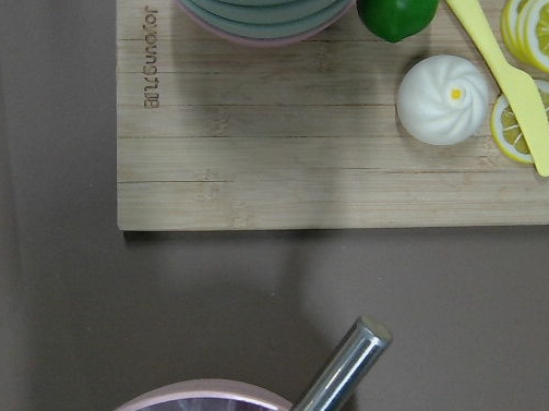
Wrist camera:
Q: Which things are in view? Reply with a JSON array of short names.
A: ["wooden board", "stacked grey-green dishes", "green fruit or vegetable", "white swirled bun", "yellow spreader", "lemon slices", "metal rod", "pink-rimmed container"]
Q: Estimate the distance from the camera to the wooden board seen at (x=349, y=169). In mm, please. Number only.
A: 351
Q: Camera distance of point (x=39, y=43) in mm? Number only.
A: 358
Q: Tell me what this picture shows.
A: A wooden board on a dark grey surface holds a white swirled bun, lemon slices, a yellow utensil, a green item and some stacked dishes, with a metal rod and a pink-rimmed container at the bottom edge.
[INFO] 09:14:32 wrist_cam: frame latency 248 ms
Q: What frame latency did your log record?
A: 248 ms
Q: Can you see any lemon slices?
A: Yes, there are lemon slices at the right side of the view.
